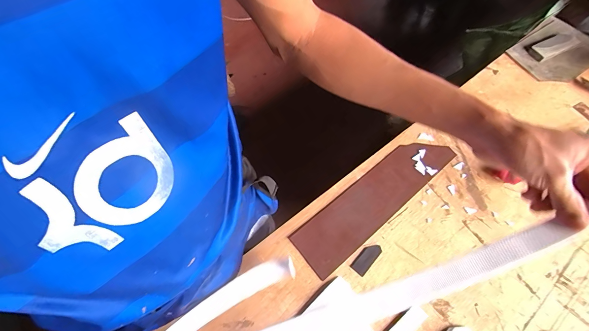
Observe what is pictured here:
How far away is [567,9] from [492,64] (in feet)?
1.260

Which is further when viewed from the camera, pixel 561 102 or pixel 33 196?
pixel 561 102

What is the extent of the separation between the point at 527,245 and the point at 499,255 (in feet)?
0.096

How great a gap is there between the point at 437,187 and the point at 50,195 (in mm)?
645

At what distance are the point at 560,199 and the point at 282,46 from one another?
33.1 cm

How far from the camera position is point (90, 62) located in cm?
18.0

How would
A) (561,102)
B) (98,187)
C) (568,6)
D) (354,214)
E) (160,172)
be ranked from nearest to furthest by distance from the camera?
(98,187)
(160,172)
(354,214)
(561,102)
(568,6)

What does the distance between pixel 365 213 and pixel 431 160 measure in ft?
0.669

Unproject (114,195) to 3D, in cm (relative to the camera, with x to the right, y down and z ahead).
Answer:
(-14.0, 2.4, 23.8)

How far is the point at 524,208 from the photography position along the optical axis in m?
0.626

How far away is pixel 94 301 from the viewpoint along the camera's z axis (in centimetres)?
28.0

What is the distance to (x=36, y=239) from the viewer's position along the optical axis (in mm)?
210

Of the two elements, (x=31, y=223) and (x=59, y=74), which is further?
(x=31, y=223)

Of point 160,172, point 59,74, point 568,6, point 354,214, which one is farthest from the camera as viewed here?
point 568,6

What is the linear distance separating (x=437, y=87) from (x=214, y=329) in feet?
1.574

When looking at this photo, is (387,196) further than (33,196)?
Yes

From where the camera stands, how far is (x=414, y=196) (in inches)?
25.14

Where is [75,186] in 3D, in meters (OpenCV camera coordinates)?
(-0.154, 0.015, 0.215)

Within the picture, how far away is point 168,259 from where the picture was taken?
30.4 centimetres

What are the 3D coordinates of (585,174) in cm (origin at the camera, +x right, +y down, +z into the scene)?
(27.7, 0.8, 29.2)

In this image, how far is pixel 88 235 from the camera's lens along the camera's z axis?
0.777 ft

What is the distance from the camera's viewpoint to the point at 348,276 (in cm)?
55.3

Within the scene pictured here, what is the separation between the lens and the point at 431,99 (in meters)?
0.338
